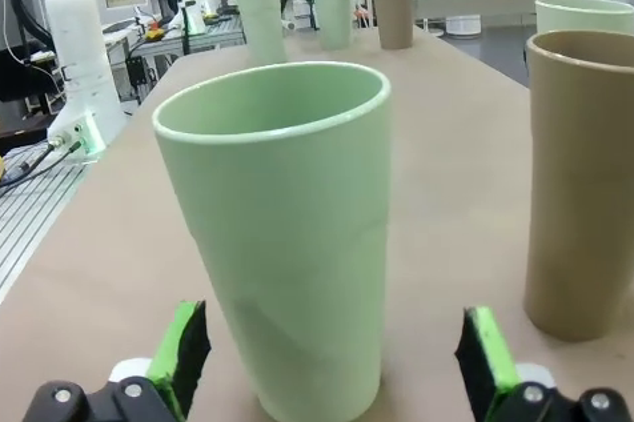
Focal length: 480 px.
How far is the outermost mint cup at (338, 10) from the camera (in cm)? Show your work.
Physical size ≈ 7.0 cm
Edge pixels: (317, 12), (350, 9)
Size in the image = √((350 − 317)² + (12 − 9)²) = 33 px
Depth = focal length × physical size / size in the image = 480 × 7.0 / 33 = 101.8 cm
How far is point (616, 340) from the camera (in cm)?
22.2
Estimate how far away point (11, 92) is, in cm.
269.2
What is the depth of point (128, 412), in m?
0.08
